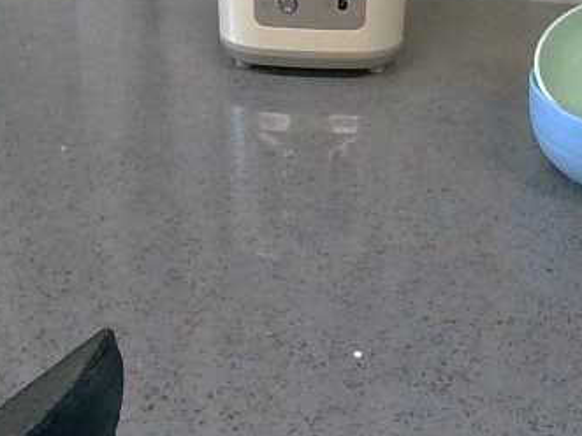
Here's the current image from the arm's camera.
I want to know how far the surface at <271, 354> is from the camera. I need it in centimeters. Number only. 30.4
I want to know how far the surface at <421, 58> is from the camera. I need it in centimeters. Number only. 60.5
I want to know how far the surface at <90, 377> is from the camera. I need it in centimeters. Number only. 9.0
